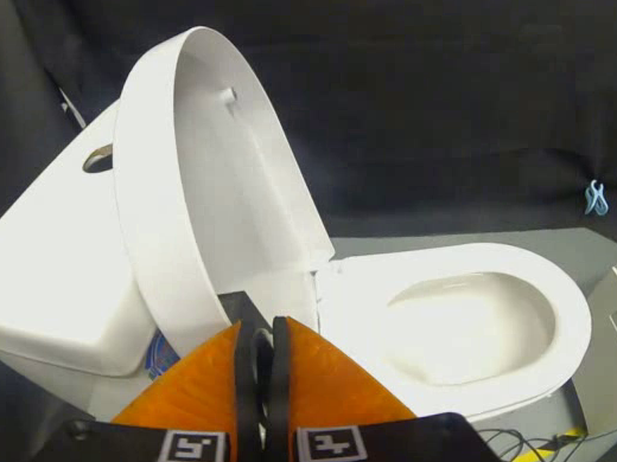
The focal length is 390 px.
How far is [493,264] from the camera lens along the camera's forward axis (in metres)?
0.600

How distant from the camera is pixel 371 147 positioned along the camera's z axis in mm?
1049

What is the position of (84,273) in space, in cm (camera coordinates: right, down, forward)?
(-11.9, 3.0, 18.5)

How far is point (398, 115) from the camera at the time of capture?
0.971m

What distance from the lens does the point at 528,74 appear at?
2.883 feet

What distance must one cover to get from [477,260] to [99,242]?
572 mm

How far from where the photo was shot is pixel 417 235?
1268mm

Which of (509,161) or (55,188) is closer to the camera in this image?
(55,188)

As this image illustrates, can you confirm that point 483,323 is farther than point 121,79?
No

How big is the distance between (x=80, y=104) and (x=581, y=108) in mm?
1474

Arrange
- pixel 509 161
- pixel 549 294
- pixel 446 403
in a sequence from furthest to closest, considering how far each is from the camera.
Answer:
pixel 509 161
pixel 549 294
pixel 446 403

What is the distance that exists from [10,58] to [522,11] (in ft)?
4.183

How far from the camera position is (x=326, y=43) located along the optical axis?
0.810m

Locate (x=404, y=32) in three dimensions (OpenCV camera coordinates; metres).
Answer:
(0.244, -0.528, 0.793)

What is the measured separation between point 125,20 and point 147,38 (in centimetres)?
8.1

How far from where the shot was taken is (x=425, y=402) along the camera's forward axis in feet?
1.394

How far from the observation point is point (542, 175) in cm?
112.9

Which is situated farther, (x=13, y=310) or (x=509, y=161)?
(x=509, y=161)

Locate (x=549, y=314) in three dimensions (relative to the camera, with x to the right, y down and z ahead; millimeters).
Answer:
(378, 165, 513)

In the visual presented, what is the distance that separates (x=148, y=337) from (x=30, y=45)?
888 mm

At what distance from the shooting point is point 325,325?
1.685 feet

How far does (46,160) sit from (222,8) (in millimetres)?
592

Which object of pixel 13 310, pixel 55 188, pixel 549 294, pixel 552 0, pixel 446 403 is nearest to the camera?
pixel 13 310
